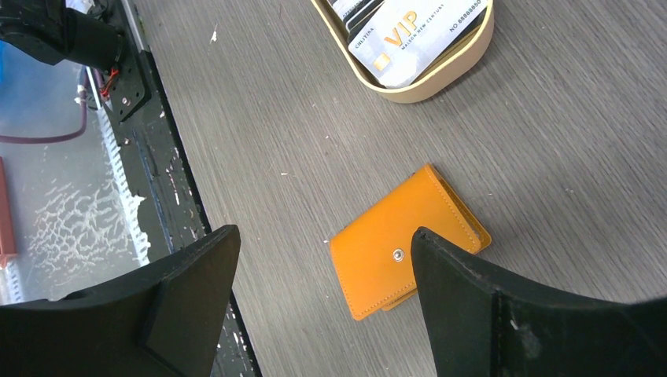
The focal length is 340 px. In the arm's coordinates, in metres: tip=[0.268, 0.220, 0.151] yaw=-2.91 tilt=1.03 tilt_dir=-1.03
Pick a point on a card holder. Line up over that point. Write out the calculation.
Card holder: at (371, 258)
Spot straight below the gripper: (394, 228)
Offset right in the picture ≈ -0.018 m
Offset up in the picture ≈ -0.023 m
Picture right, in the arm's axes = (cos(yaw), sin(yaw)) = (cos(-2.91), sin(-2.91)) = (-0.973, -0.230)
Picture up, in the arm's axes = (-sin(yaw), cos(yaw)) = (0.230, -0.973)
Move = offset right × picture right + offset up × picture up = -0.018 × (-0.973, -0.230) + (-0.023) × (0.230, -0.973) = (0.012, 0.027) m
Goal = tip + move = (0.268, 0.220) + (0.012, 0.027) = (0.280, 0.247) m
Length of the move = √(0.012² + 0.027²) = 0.030 m
Lined up before the move (within 0.02 m)? 0.030 ≥ 0.02, so no
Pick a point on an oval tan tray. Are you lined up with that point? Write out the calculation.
Oval tan tray: at (455, 63)
Spot straight below the gripper: (394, 228)
Offset right in the picture ≈ 0.048 m
Offset up in the picture ≈ 0.107 m
Picture right, in the arm's axes = (cos(yaw), sin(yaw)) = (cos(-2.91), sin(-2.91)) = (-0.973, -0.230)
Picture up, in the arm's axes = (-sin(yaw), cos(yaw)) = (0.230, -0.973)
Move = offset right × picture right + offset up × picture up = 0.048 × (-0.973, -0.230) + 0.107 × (0.230, -0.973) = (-0.022, -0.115) m
Goal = tip + move = (0.268, 0.220) + (-0.022, -0.115) = (0.246, 0.105) m
Length of the move = √((-0.022)² + (-0.115)²) = 0.117 m
Lined up (within 0.02 m)? 0.117 ≥ 0.02, so no
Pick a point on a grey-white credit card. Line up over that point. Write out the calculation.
Grey-white credit card: at (410, 31)
Spot straight below the gripper: (394, 228)
Offset right in the picture ≈ 0.019 m
Offset up in the picture ≈ 0.137 m
Picture right, in the arm's axes = (cos(yaw), sin(yaw)) = (cos(-2.91), sin(-2.91)) = (-0.973, -0.230)
Picture up, in the arm's axes = (-sin(yaw), cos(yaw)) = (0.230, -0.973)
Move = offset right × picture right + offset up × picture up = 0.019 × (-0.973, -0.230) + 0.137 × (0.230, -0.973) = (0.013, -0.138) m
Goal = tip + move = (0.268, 0.220) + (0.013, -0.138) = (0.281, 0.082) m
Length of the move = √(0.013² + (-0.138)²) = 0.139 m
Lined up before the move (within 0.02 m)? 0.139 ≥ 0.02, so no
